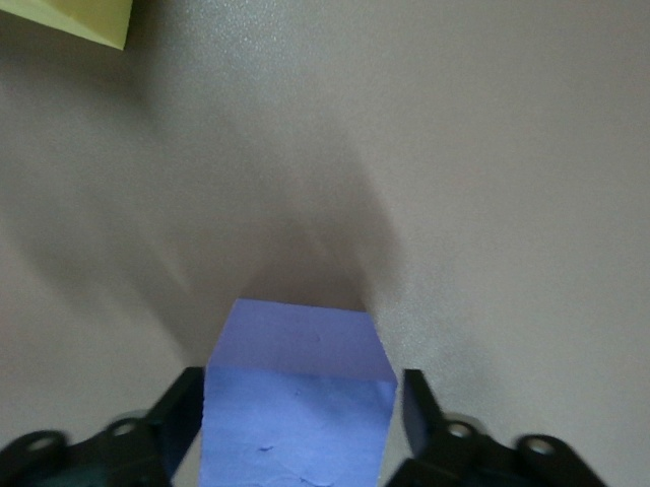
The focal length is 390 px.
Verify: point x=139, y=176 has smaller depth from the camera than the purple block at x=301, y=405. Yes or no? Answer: No.
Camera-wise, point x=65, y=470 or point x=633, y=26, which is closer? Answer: Going with point x=65, y=470.
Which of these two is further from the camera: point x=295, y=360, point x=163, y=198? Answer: It would be point x=163, y=198.
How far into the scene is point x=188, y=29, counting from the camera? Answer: 149 millimetres, roughly.
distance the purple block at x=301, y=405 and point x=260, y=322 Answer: About 43 millimetres.
